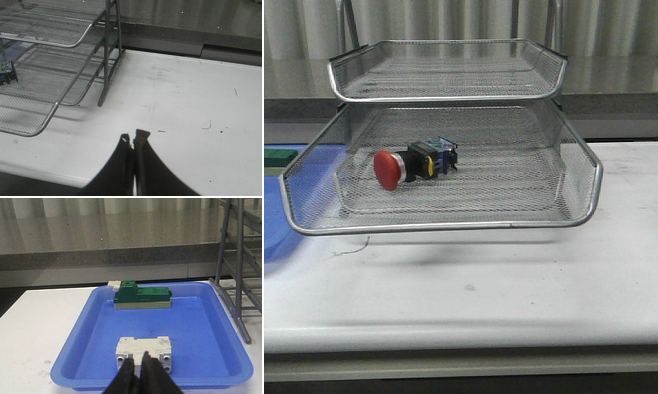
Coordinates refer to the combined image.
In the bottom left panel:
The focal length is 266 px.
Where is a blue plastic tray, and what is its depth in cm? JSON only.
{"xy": [229, 366], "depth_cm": 36.8}
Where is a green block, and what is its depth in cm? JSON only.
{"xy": [142, 297], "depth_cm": 54.4}
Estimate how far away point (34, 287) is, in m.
0.70
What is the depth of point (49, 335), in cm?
48.8
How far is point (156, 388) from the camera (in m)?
0.09
